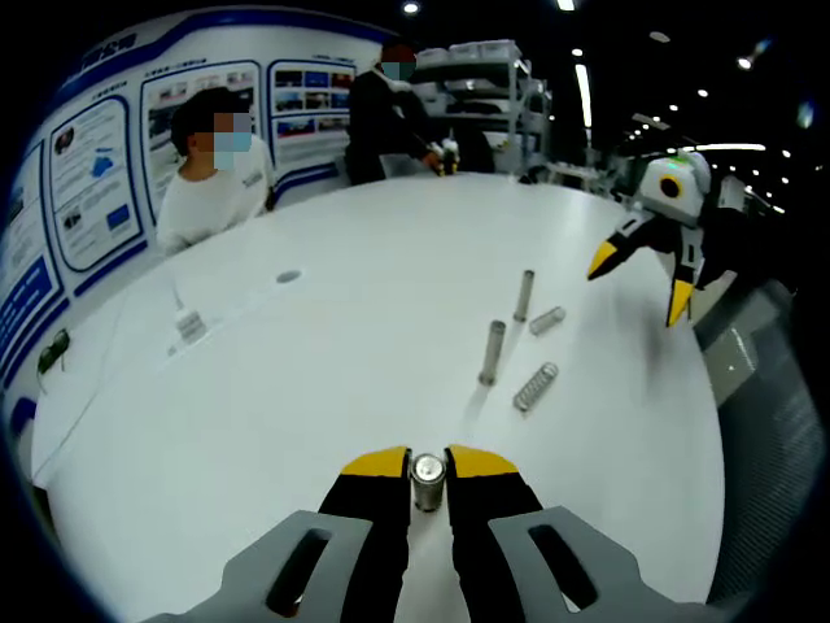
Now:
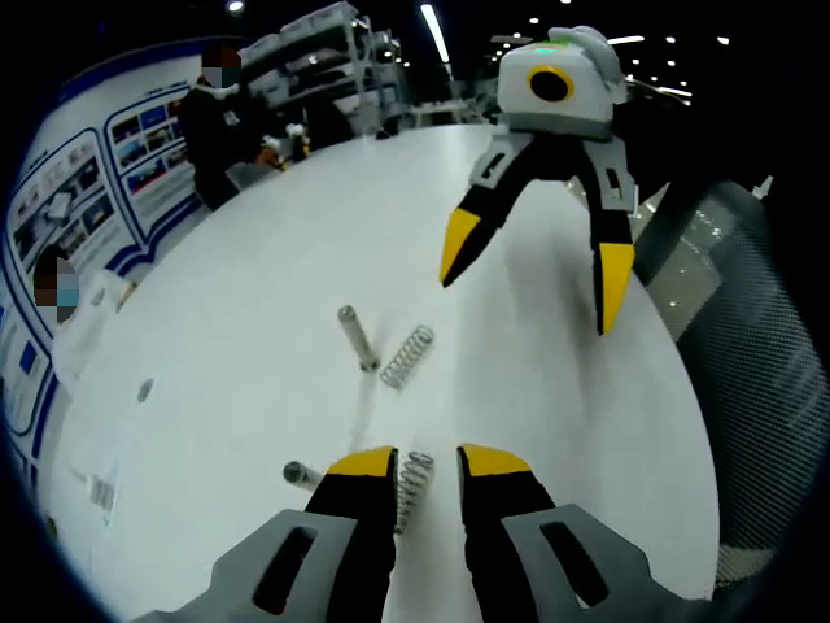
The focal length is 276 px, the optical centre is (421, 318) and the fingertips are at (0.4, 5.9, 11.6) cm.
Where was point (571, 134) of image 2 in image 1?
[675, 219]
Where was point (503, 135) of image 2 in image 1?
[638, 209]
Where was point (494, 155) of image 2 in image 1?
[630, 219]
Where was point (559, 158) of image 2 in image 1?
[663, 232]
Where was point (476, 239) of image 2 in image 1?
[611, 261]
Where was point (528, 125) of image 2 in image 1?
[653, 207]
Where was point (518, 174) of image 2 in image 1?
[639, 235]
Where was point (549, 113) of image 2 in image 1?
[666, 203]
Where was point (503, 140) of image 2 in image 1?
[637, 212]
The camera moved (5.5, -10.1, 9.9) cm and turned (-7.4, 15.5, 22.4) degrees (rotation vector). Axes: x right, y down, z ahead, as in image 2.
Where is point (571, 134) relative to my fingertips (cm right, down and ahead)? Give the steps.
In image 1: (675, 219)
Lens distortion: too large to triangulate
Depth: about 13.2 cm
Right of the camera: about 9.9 cm
Down from the camera: about -12.2 cm
Offset = (right, down, depth) - fingertips = (9.9, -12.2, 13.2) - (0.4, 5.9, 11.6) = (9.5, -18.1, 1.6) cm
Between the fingers? no
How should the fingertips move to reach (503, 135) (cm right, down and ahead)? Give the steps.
In image 1: (638, 209)
Lens distortion: too large to triangulate
Depth: about 16.0 cm
Right of the camera: about 5.9 cm
Down from the camera: about -13.1 cm
Offset = (right, down, depth) - fingertips = (5.9, -13.1, 16.0) - (0.4, 5.9, 11.6) = (5.5, -19.0, 4.4) cm
Between the fingers? no
